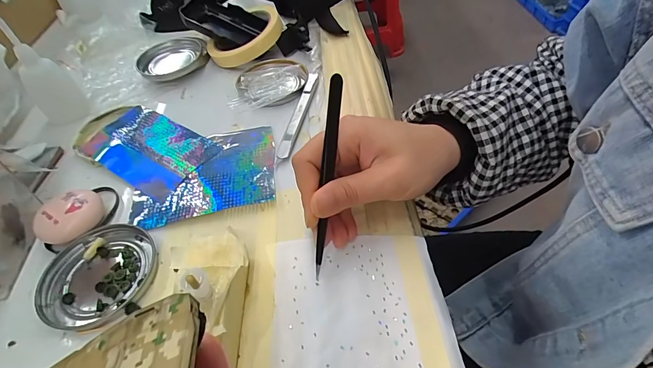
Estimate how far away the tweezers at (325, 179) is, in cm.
23.3
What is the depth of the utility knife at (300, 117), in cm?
35.4
